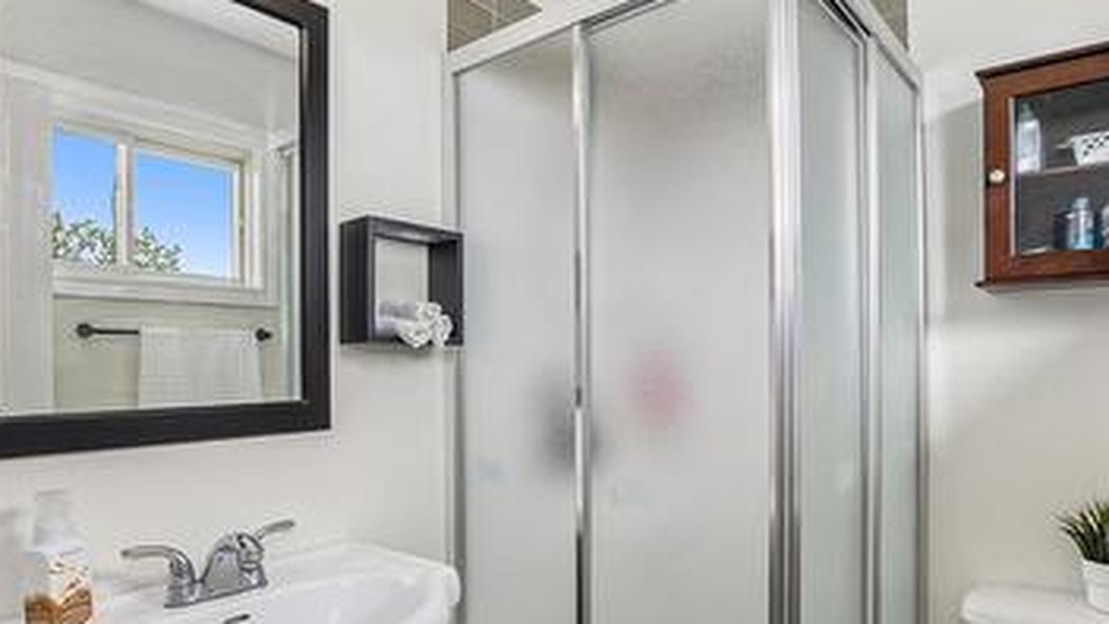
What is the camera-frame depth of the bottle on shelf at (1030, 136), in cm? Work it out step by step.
Opposite edges: (1028, 107), (1027, 173)
True size across the view ≈ 15.2 cm
Apparent size = √((1028 - 1027)² + (173 - 107)²) = 66 px
Focal length ≈ 710 px
Distance = focal length · true size / apparent size = 710 · 15.2 / 66 = 163.5 cm
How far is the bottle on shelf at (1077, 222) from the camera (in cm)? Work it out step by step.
Opposite edges: (1079, 196), (1079, 250)
True size across the view ≈ 11.9 cm
Apparent size = 250 - 196 = 54 px
Distance = focal length · true size / apparent size = 710 · 11.9 / 54 = 156.5 cm
